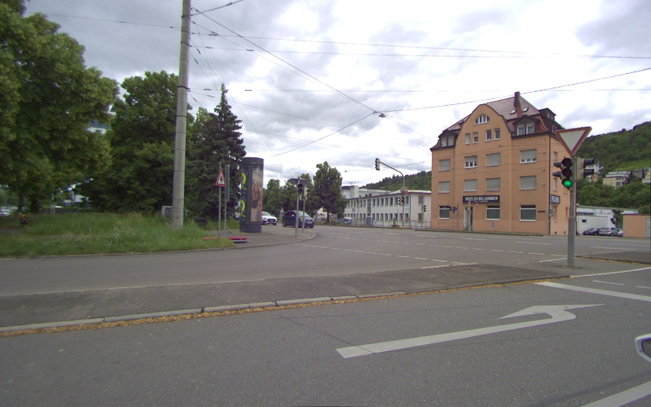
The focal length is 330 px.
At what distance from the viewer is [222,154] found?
2768 centimetres

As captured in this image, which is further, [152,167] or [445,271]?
[152,167]

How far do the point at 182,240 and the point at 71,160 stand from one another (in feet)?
22.7

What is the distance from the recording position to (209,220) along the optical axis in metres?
26.6

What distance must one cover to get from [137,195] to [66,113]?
16.4 metres

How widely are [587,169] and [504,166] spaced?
37.3m

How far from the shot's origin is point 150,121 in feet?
107

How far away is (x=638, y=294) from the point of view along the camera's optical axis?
6067mm

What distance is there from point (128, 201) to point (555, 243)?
1298 inches

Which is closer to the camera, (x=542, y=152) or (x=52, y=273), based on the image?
(x=52, y=273)

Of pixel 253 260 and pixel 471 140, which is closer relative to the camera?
pixel 253 260

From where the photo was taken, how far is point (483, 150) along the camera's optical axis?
45038 mm

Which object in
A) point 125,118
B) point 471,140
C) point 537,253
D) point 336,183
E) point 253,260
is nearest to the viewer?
point 253,260

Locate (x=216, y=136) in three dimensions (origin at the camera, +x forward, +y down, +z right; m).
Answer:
(28.24, -5.65, -9.43)

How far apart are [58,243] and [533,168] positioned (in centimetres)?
4555

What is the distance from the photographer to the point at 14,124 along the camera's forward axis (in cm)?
1356

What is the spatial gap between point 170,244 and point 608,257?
1533 cm

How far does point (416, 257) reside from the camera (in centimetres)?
1052

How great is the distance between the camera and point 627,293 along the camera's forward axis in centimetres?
614

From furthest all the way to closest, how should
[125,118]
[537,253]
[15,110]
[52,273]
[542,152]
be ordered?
[542,152] → [125,118] → [15,110] → [537,253] → [52,273]

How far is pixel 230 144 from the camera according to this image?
28307 mm

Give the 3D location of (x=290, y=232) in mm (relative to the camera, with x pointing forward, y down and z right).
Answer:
(21141, 1601, -2381)

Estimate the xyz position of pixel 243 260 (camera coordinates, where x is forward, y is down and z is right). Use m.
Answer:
(9.96, 1.56, -2.53)
